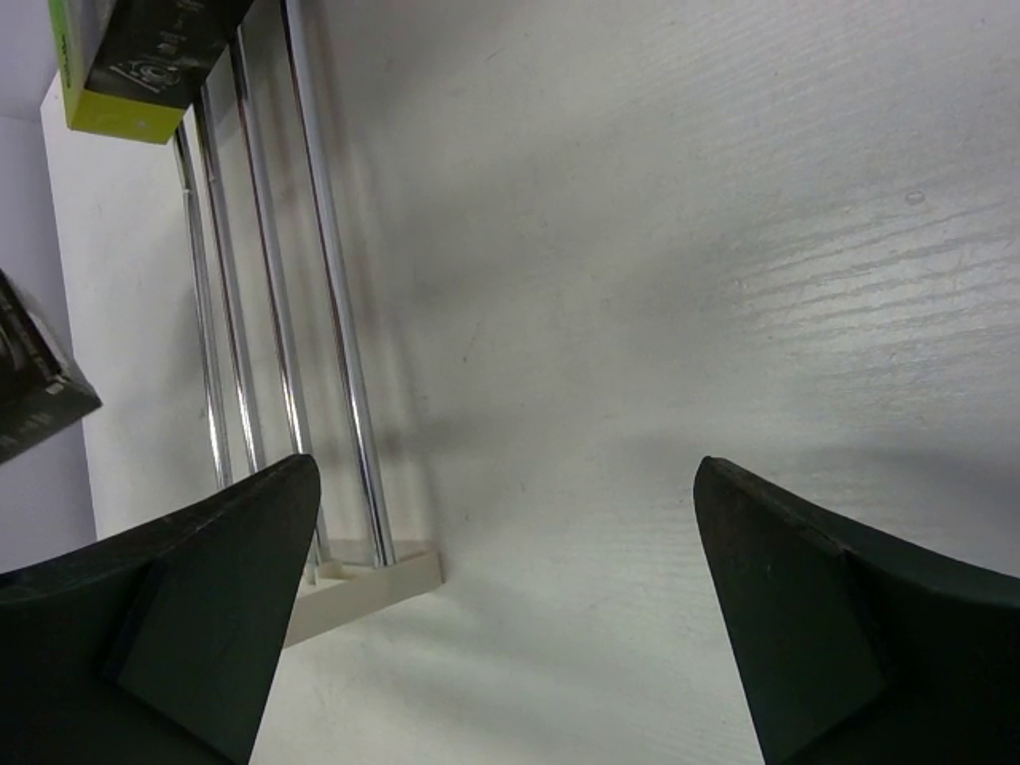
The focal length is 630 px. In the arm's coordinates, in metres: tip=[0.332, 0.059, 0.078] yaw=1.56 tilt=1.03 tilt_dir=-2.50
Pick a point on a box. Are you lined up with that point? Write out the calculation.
Box: pixel (136, 59)
Spot straight below the gripper: (660, 421)
Gap right in the picture ≈ -0.277 m
Gap up in the picture ≈ 0.164 m
Picture right, in the arm's axes = (cos(yaw), sin(yaw)) = (cos(1.56), sin(1.56)) = (0.011, 1.000)
Picture up, in the arm's axes = (-sin(yaw), cos(yaw)) = (-1.000, 0.011)
Move = gap right × picture right + gap up × picture up = -0.277 × (0.011, 1.000) + 0.164 × (-1.000, 0.011) = (-0.167, -0.275) m
Goal = tip + move = (0.332, 0.059) + (-0.167, -0.275) = (0.165, -0.216) m
Distance to move = √((-0.167)² + (-0.275)²) = 0.322 m
Lined up (within 0.02 m)? 0.322 ≥ 0.02, so no
